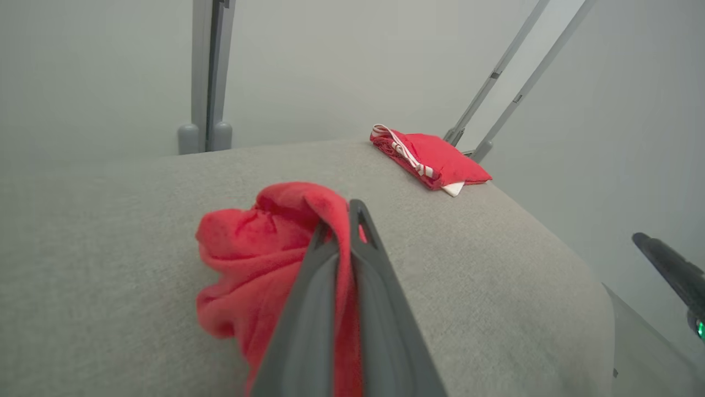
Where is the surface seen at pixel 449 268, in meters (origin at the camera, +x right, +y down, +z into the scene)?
(0.112, 0.093, 0.311)

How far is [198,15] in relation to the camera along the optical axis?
1.473ft

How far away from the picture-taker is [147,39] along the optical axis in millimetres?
425

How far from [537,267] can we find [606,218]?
69.4 centimetres

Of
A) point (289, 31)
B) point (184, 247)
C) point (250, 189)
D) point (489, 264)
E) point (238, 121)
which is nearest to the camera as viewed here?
point (184, 247)

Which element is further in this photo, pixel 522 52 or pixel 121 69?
pixel 522 52

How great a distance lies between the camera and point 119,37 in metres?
0.40

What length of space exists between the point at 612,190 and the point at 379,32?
84.8cm

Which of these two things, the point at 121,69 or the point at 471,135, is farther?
the point at 471,135

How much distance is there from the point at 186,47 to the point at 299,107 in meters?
0.28

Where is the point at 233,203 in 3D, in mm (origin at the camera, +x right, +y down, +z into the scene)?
(-125, 16, 282)

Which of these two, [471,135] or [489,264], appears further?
[471,135]

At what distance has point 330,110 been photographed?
76.5 centimetres

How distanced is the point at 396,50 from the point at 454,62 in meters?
0.30

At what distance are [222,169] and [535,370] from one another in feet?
1.31

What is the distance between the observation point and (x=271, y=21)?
524mm

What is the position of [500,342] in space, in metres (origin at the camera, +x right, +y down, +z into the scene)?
(0.147, 0.154, 0.262)

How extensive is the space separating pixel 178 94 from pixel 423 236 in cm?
51.5

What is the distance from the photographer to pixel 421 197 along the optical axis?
0.41 m

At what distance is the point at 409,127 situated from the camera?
105.3 centimetres

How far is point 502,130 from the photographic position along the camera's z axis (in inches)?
41.28

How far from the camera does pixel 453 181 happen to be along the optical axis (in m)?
0.46

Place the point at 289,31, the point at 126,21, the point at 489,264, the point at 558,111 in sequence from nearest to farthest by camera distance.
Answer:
the point at 489,264 < the point at 126,21 < the point at 289,31 < the point at 558,111
